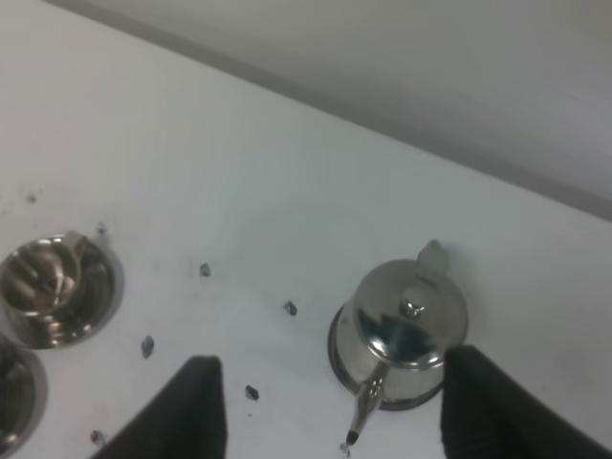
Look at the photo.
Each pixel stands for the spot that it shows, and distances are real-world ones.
the spot at pixel <78, 170> to the spot at pixel <491, 105> dist: 368 mm
the spot at pixel <581, 414> depth: 426 mm
distance from camera to the spot at pixel <102, 194>: 498 mm
the spot at pixel <480, 189> camera range: 516 mm
